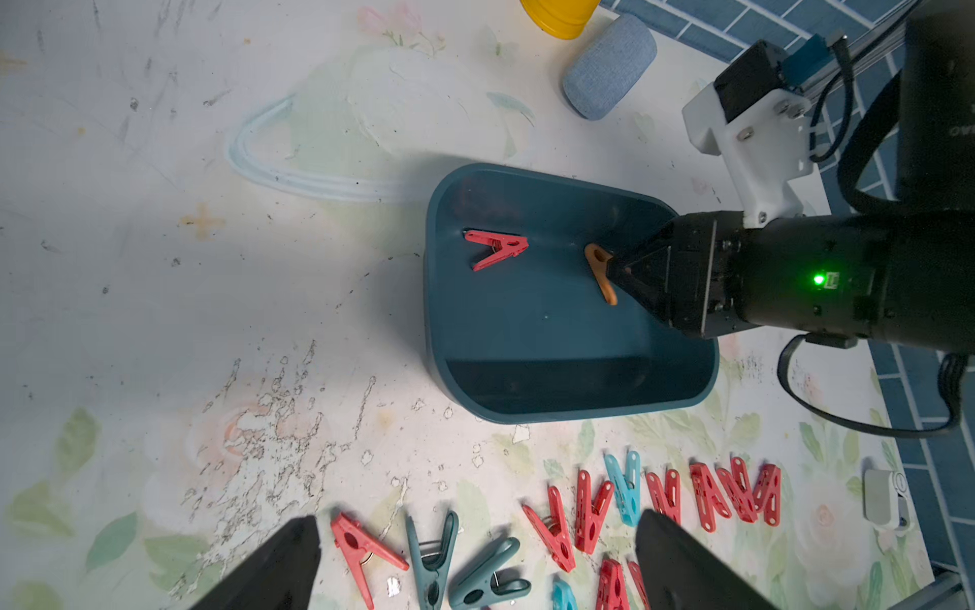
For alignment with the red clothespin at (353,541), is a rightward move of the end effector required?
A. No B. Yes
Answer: A. No
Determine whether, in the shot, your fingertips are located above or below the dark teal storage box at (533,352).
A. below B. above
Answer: A. below
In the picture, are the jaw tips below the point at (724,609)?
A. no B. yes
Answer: A. no
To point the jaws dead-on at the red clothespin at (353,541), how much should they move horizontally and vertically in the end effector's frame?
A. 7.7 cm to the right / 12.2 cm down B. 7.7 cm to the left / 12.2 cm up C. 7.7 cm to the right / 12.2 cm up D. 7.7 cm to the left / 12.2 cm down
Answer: D. 7.7 cm to the left / 12.2 cm down
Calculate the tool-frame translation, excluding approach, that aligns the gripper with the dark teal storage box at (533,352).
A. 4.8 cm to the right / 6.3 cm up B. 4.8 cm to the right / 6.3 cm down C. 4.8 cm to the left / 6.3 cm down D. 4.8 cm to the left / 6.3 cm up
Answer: B. 4.8 cm to the right / 6.3 cm down
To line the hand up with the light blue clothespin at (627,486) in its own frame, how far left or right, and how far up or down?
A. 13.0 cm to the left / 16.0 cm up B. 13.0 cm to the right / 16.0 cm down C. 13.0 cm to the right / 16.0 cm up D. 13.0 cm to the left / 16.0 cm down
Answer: B. 13.0 cm to the right / 16.0 cm down
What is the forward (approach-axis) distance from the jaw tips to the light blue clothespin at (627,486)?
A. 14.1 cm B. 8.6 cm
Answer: A. 14.1 cm
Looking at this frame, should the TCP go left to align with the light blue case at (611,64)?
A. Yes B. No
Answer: B. No
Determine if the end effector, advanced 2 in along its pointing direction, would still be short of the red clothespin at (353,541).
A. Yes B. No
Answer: A. Yes
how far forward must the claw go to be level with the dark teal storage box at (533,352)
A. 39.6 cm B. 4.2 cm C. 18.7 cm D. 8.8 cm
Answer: C. 18.7 cm
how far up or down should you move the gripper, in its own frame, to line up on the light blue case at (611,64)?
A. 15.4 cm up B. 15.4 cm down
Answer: A. 15.4 cm up
